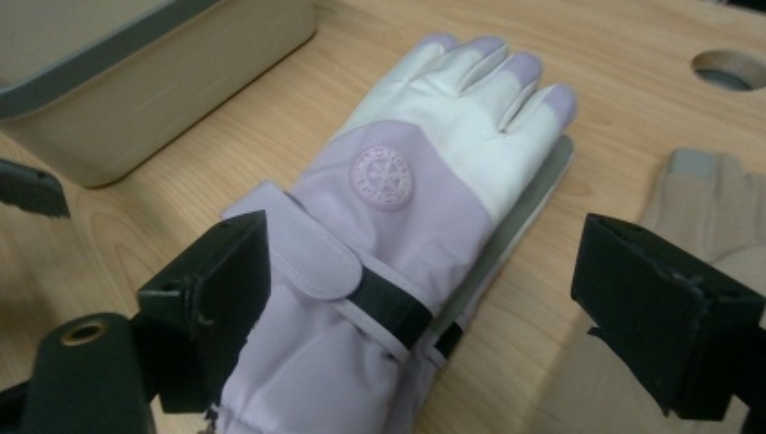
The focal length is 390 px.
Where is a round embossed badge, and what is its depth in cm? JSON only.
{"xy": [382, 176], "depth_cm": 17.1}
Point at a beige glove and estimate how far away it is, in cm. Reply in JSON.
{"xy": [705, 210], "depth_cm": 20.9}
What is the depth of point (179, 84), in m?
0.283
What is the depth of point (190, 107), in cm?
30.0
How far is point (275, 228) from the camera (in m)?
0.163
